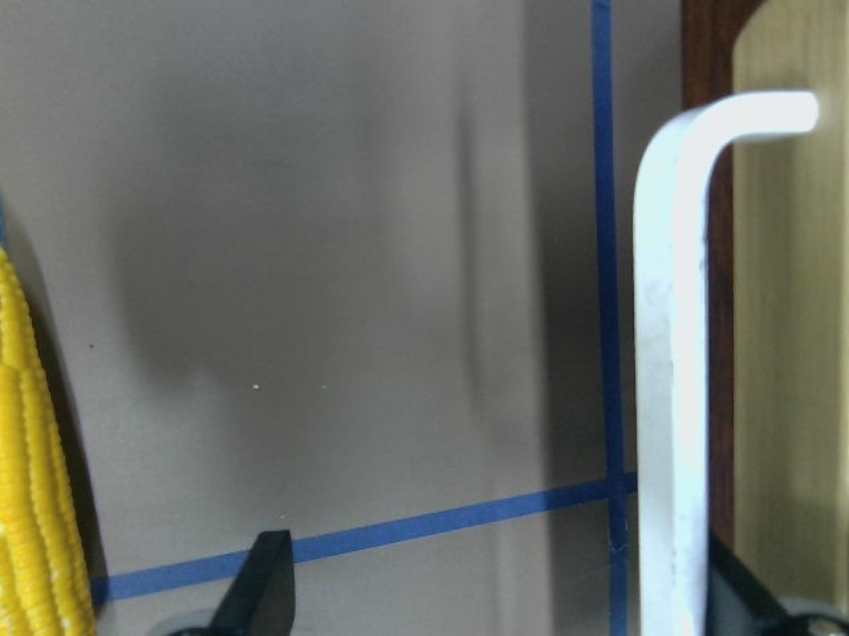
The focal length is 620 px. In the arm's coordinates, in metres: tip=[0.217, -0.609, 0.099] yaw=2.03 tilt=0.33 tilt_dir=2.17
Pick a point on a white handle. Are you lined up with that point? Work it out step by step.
White handle: at (669, 398)
Going straight down, the gripper lands at: (382, 443)
Gap right in the picture ≈ 0.025 m
Gap up in the picture ≈ 0.043 m
Picture right, in the arm's axes = (cos(yaw), sin(yaw)) = (cos(2.03), sin(2.03)) = (-0.443, 0.896)
Picture up, in the arm's axes = (-sin(yaw), cos(yaw)) = (-0.896, -0.443)
Move = gap right * picture right + gap up * picture up = 0.025 * (-0.443, 0.896) + 0.043 * (-0.896, -0.443) = (-0.050, 0.003) m
New position = tip + move = (0.217, -0.609) + (-0.050, 0.003) = (0.167, -0.606) m
Length of the move = sqrt((-0.050)^2 + 0.003^2) = 0.050 m
Lined up (within 0.02 m)? 0.050 >= 0.02, so no
